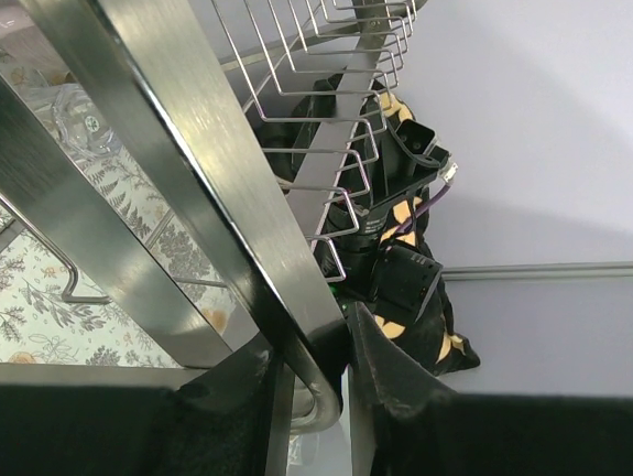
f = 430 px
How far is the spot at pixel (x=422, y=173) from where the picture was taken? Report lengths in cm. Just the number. 37.9
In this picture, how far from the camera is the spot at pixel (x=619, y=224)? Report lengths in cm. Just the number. 83.9
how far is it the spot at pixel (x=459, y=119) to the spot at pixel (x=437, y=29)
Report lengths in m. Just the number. 0.169
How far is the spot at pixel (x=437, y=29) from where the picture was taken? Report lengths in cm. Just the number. 63.1
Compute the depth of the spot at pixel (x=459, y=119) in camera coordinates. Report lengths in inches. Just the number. 29.4
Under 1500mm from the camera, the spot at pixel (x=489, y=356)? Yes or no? Yes.
